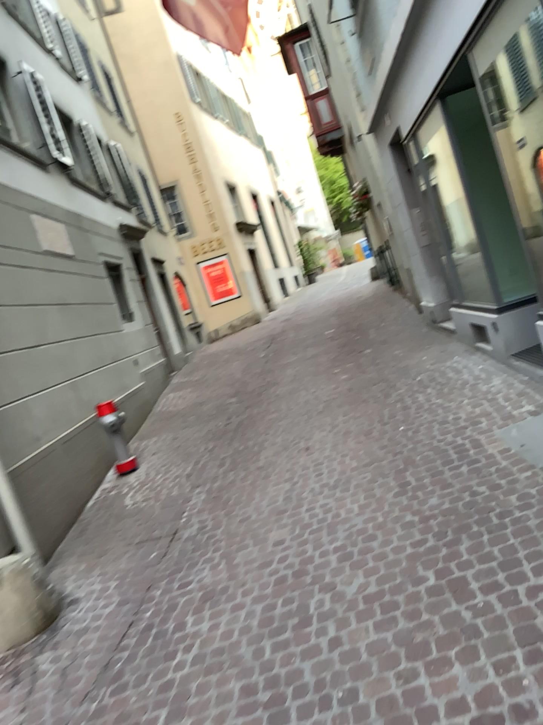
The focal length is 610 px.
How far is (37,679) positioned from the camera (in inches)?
123

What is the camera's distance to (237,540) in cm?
386

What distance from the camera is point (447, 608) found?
241cm

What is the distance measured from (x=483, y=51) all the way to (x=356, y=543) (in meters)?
3.11

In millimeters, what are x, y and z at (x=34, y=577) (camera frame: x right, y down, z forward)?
(-1452, 1321, 3693)

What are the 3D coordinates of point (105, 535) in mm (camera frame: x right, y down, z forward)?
(-1307, 1359, 4723)

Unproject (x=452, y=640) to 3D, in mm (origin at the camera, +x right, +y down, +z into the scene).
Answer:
(665, 1032, 2242)

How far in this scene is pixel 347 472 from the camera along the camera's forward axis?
14.0 feet

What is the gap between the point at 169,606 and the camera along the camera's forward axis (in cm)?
338

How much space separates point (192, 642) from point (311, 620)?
64cm

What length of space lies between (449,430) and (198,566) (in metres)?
1.96

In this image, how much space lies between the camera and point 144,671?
2895mm

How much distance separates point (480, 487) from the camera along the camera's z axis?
327cm

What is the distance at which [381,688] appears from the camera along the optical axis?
216 centimetres

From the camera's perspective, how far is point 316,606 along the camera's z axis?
281cm
